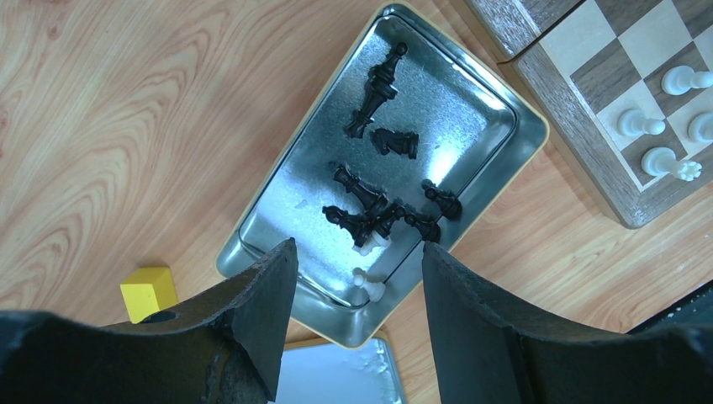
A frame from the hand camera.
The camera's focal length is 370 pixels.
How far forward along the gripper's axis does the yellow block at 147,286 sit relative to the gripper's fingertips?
3.7 cm.
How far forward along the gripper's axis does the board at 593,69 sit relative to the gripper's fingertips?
11.1 cm.
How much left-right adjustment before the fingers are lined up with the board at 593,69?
13.3 cm right.
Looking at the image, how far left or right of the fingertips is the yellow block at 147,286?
15.4 cm left.
